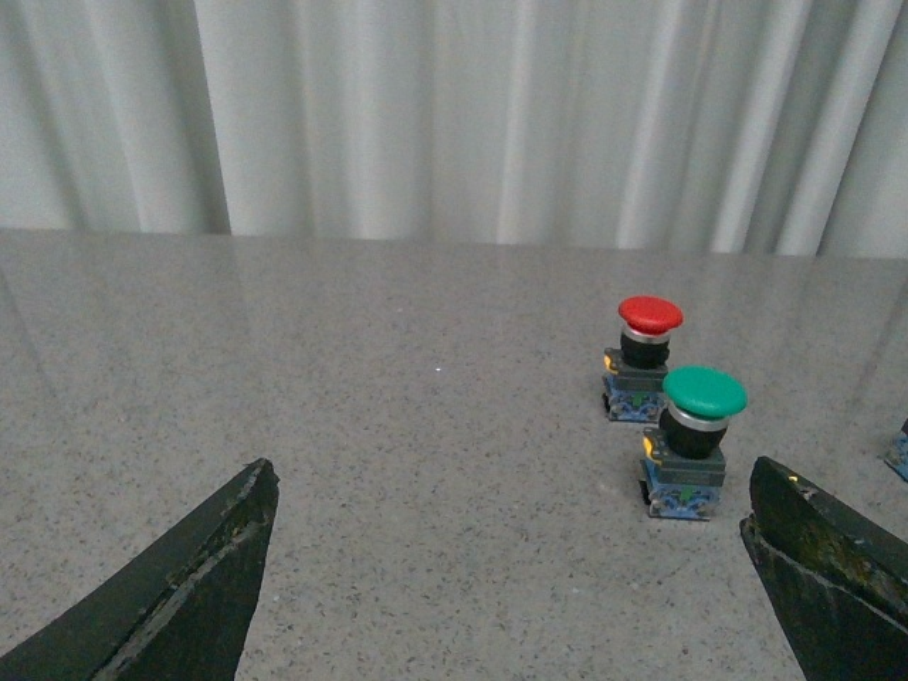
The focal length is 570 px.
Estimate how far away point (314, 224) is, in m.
0.700
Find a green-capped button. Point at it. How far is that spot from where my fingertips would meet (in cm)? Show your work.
Where the fingertips would meet: pixel (503, 468), depth ≈ 10.2 cm
Green-capped button: pixel (707, 393), depth ≈ 26.6 cm
Ahead = object depth - fingertip depth = 26.6 - 10.2 = 16.4 cm
Right of the fingertips ≈ 11.0 cm
Down from the fingertips ≈ 0.0 cm
Total distance = √(ahead² + right² + down²) = √(16.4² + 11.0² + 0.0²) = 19.7 cm
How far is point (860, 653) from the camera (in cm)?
7.5
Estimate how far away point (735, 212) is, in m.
0.657
